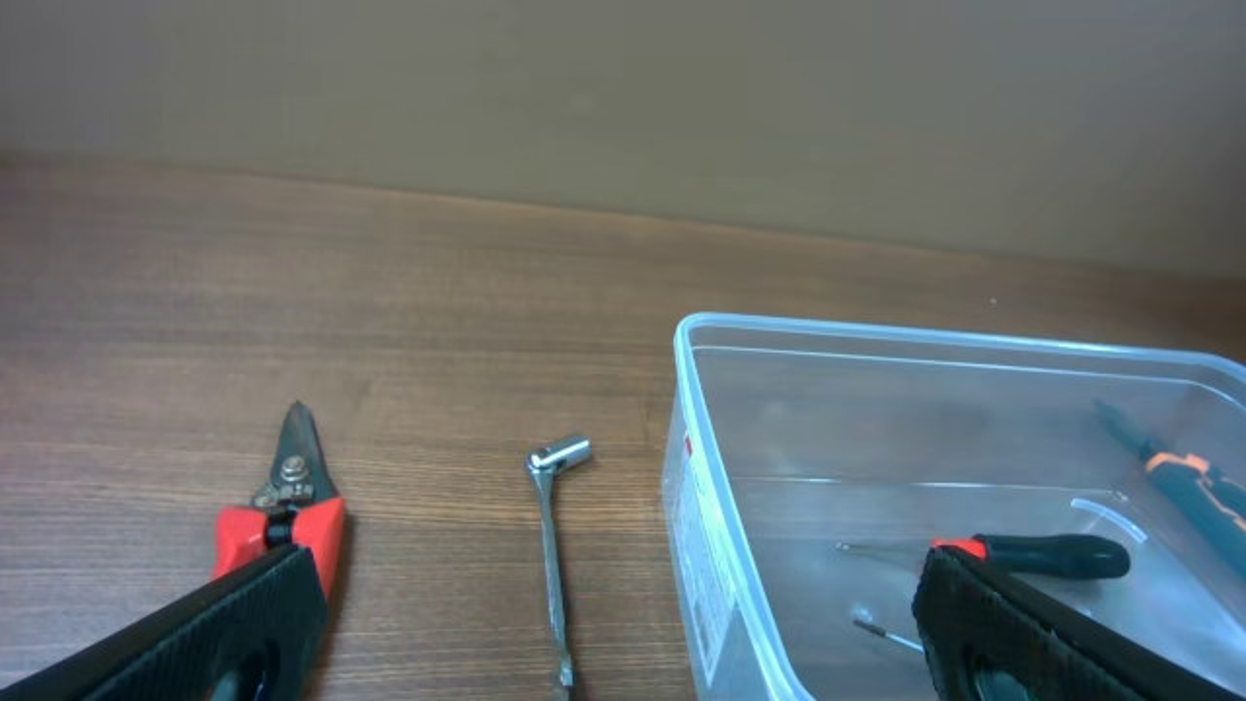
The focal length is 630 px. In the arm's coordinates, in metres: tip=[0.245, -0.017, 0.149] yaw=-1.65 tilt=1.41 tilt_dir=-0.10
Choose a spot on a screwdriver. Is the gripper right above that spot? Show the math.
Screwdriver: pixel (1075, 555)
Where the gripper would land: below the image
Error right in the image ≈ 0.249 m
Error up in the image ≈ 0.139 m
Image right, in the arm's axes = (cos(yaw), sin(yaw)) = (cos(-1.65), sin(-1.65)) = (-0.079, -0.997)
Image up, in the arm's axes = (-sin(yaw), cos(yaw)) = (0.997, -0.079)
Move = error right × image right + error up × image up = 0.249 × (-0.079, -0.997) + 0.139 × (0.997, -0.079) = (0.119, -0.259) m
Target = tip + move = (0.245, -0.017) + (0.119, -0.259) = (0.364, -0.276) m
Length of the move = √(0.119² + (-0.259)²) = 0.285 m
Lined up (within 0.02 m)? 0.285 ≥ 0.02, so no
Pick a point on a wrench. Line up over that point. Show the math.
Wrench: pixel (569, 450)
Where the gripper would land: below the image
Error right in the image ≈ -0.006 m
Error up in the image ≈ 0.180 m
Image right, in the arm's axes = (cos(yaw), sin(yaw)) = (cos(-1.65), sin(-1.65)) = (-0.079, -0.997)
Image up, in the arm's axes = (-sin(yaw), cos(yaw)) = (0.997, -0.079)
Move = error right × image right + error up × image up = -0.006 × (-0.079, -0.997) + 0.180 × (0.997, -0.079) = (0.180, -0.008) m
Target = tip + move = (0.245, -0.017) + (0.180, -0.008) = (0.425, -0.025) m
Length of the move = √(0.180² + (-0.008)²) = 0.180 m
Lined up already (within 0.02 m)? 0.180 ≥ 0.02, so no
